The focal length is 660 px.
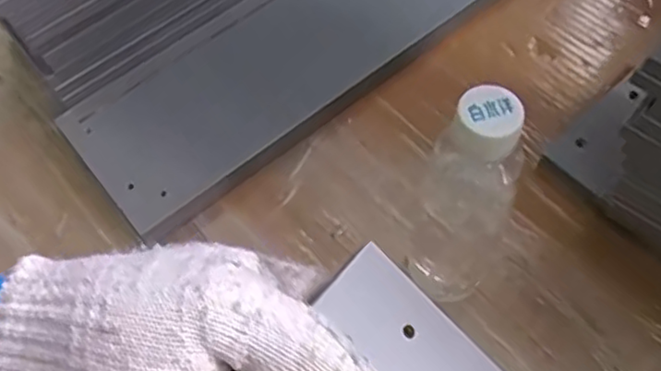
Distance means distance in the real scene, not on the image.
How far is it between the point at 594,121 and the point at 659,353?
175 mm

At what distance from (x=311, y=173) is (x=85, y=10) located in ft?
0.659

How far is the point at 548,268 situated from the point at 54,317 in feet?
1.202

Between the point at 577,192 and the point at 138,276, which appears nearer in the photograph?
the point at 138,276

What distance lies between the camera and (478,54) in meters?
0.574

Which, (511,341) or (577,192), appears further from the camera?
(577,192)

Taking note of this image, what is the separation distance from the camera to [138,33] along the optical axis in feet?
1.714

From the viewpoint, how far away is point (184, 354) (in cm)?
19.0

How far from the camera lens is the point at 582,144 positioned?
1.663ft

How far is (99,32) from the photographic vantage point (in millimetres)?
498

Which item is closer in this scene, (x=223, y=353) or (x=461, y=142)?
(x=223, y=353)

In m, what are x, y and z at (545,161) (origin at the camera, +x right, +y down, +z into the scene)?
(0.165, -0.019, 0.512)

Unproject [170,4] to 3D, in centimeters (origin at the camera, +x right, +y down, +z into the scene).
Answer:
(-12.7, -14.4, 52.6)

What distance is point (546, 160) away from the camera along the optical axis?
51.2 cm

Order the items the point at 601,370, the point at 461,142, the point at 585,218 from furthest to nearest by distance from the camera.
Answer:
the point at 585,218 → the point at 601,370 → the point at 461,142

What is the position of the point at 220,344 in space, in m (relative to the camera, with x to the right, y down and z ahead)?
(-0.032, 0.046, 0.192)

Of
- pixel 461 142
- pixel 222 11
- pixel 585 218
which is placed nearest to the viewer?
pixel 461 142

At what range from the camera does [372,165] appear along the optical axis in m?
0.525

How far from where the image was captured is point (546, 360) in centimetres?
44.3

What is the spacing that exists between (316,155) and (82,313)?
340 millimetres

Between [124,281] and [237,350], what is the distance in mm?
39

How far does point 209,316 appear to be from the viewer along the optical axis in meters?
0.191

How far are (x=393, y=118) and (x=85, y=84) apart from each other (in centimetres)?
24.5
